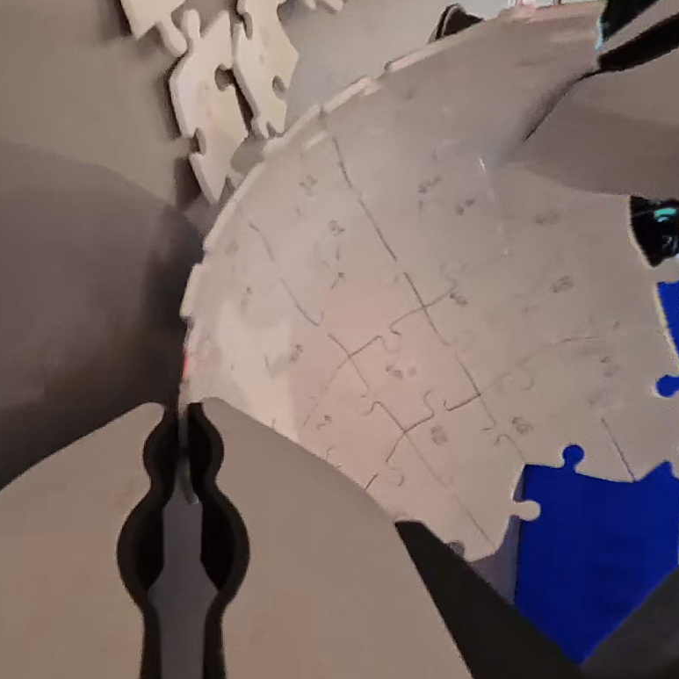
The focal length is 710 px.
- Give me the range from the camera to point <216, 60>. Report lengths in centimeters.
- 17.3 centimeters
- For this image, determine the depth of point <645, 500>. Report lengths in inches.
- 21.2 inches
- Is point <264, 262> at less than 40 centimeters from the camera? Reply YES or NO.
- YES
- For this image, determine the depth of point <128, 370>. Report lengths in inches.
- 5.6 inches
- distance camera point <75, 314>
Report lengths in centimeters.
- 12.9 centimeters
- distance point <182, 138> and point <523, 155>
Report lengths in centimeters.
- 7.5 centimeters
